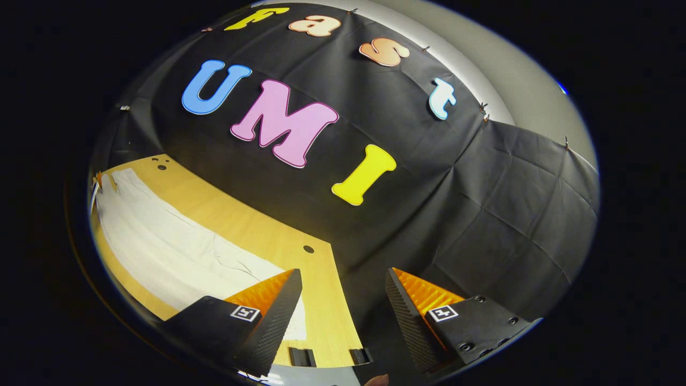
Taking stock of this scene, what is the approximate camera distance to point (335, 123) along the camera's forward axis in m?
0.617

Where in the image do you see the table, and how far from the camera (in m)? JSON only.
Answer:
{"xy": [241, 225], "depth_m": 0.637}

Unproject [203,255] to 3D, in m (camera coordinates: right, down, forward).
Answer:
(-0.422, 0.200, 0.360)

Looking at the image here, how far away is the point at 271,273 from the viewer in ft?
1.614

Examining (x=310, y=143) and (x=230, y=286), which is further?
(x=310, y=143)

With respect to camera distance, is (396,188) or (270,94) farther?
(396,188)

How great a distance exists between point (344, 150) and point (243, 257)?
60.1 centimetres

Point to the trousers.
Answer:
[161, 236]

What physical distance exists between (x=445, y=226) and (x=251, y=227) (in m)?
0.933

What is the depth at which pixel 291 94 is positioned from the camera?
0.543 meters

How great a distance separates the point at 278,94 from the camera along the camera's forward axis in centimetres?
52.9

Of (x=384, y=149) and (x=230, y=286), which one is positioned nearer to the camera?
(x=230, y=286)

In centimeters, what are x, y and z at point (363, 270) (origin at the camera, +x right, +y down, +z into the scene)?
(11.8, 49.0, 93.0)

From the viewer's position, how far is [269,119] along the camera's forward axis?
580mm

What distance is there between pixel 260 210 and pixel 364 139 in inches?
24.85

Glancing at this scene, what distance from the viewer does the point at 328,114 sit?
1.951 feet

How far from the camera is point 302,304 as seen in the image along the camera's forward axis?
0.423 m

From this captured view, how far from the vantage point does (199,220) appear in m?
0.480

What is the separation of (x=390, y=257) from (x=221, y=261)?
0.803 m
